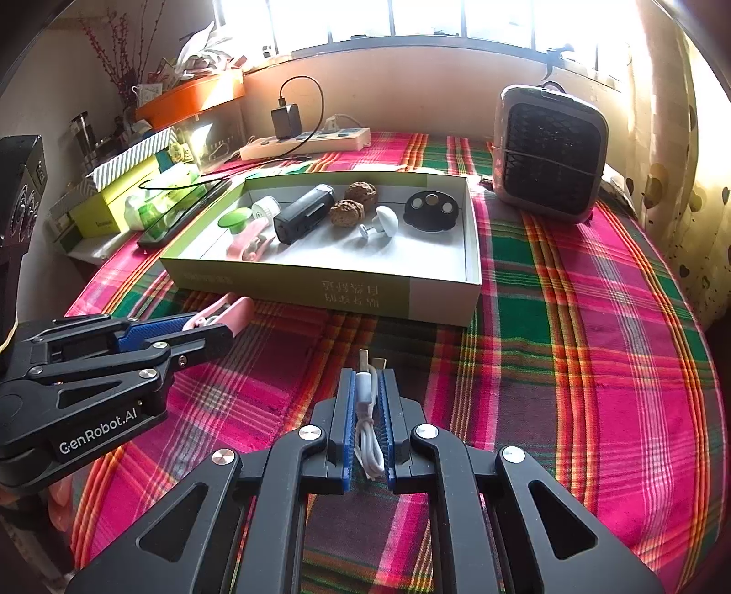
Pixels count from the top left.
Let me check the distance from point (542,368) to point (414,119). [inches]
21.2
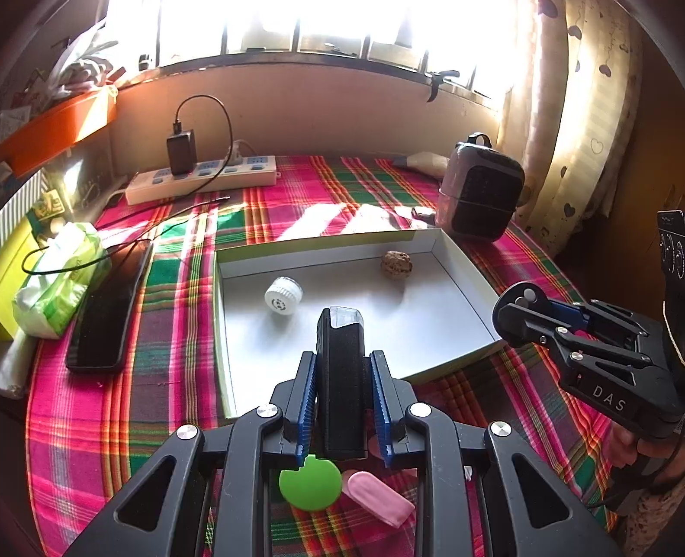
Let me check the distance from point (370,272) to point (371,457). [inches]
6.9
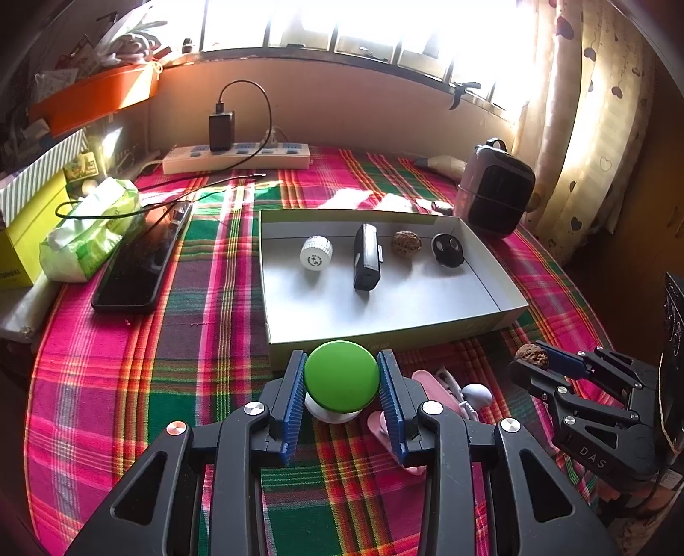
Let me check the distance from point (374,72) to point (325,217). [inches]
16.8
